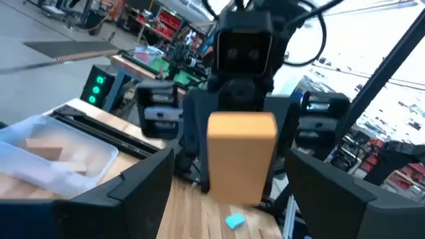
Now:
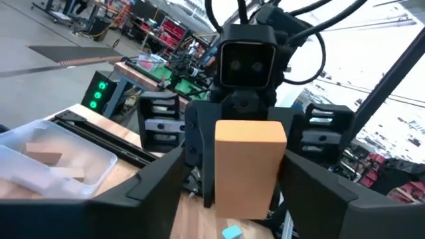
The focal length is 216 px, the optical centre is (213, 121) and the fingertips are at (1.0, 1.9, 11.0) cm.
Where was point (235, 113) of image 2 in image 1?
[232, 103]
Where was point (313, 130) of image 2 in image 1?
[310, 117]
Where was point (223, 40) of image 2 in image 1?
[219, 29]
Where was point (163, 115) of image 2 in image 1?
[162, 104]
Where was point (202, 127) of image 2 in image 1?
[199, 117]
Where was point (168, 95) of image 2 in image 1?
[166, 84]
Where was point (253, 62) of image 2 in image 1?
[250, 49]
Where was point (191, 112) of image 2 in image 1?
[189, 102]
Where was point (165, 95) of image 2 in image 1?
[163, 84]
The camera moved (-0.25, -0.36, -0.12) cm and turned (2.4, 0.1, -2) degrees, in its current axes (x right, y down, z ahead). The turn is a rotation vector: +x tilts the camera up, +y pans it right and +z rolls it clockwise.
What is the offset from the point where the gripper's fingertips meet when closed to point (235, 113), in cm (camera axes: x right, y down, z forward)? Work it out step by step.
Match in image 1: (232, 103)
Lens distortion: small
With the camera's turn undone = (232, 103) rotated by (-2.4, -0.1, 2) degrees = (232, 113)
Shift in x = 232 - 235 = -3 px, too small to triangulate
Estimated depth ≈ 20.8 cm
Right of the camera = (x - centre x) · depth / focal length = (235 - 213) · 20.8 / 216 = 2.1 cm
Down from the camera = (y - centre y) · depth / focal length = (113 - 121) · 20.8 / 216 = -0.8 cm
Offset = (right, down, depth) - fingertips = (2.1, -0.8, 20.8) - (1.0, 1.9, 11.0) = (1.1, -2.7, 9.8) cm
Is that point where the fingertips would close? no
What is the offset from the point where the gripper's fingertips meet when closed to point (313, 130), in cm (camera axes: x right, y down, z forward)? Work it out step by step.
Match in image 1: (310, 117)
Lens distortion: small
With the camera's turn undone = (310, 117) rotated by (-2.4, -0.1, 2) degrees = (310, 129)
Shift in x = 310 - 313 = -3 px, too small to triangulate
Estimated depth ≈ 20.0 cm
Right of the camera = (x - centre x) · depth / focal length = (313 - 213) · 20.0 / 216 = 9.3 cm
Down from the camera = (y - centre y) · depth / focal length = (130 - 121) · 20.0 / 216 = 0.8 cm
Offset = (right, down, depth) - fingertips = (9.3, 0.8, 20.0) - (1.0, 1.9, 11.0) = (8.3, -1.1, 9.0) cm
Is that point where the fingertips would close? no
